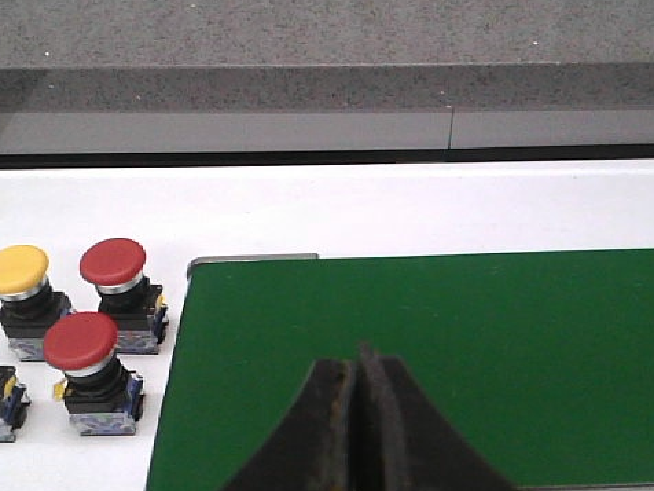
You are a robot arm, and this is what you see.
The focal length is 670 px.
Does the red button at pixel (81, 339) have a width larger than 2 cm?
yes
